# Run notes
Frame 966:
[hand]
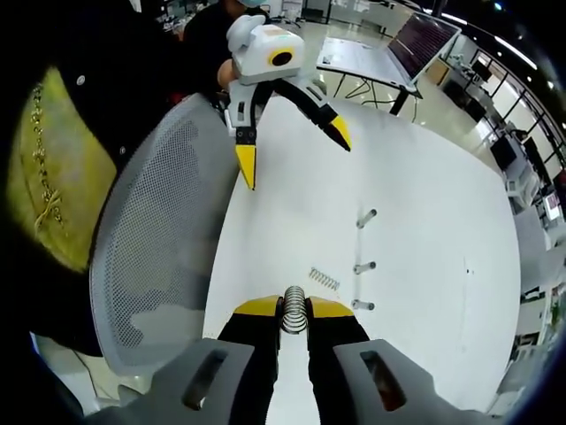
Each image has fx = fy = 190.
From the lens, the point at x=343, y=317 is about 3 inches away.
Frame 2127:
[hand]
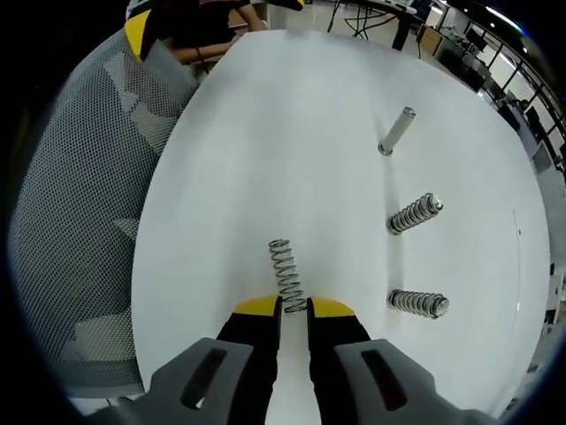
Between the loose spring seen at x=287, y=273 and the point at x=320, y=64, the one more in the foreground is the loose spring seen at x=287, y=273.
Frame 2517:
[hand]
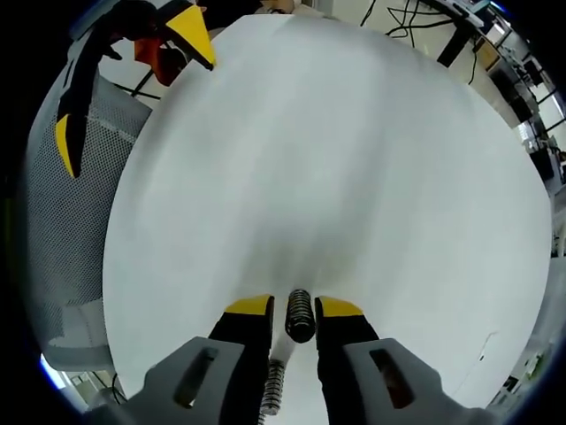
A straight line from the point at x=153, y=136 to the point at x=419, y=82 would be 14 inches long.
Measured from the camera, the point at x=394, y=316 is 5 inches away.
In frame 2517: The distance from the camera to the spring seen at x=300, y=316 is 3 inches.
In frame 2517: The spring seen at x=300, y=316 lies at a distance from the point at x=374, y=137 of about 6 inches.
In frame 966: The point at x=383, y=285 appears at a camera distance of 12 inches.
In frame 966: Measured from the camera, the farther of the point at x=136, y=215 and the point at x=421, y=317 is the point at x=421, y=317.
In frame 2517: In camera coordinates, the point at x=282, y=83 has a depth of 6 inches.
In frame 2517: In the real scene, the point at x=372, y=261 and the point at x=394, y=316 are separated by 2 inches, point to point.
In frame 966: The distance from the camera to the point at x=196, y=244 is 13 inches.
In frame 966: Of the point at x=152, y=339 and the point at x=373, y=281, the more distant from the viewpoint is the point at x=373, y=281.
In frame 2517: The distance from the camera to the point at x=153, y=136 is 6 inches.
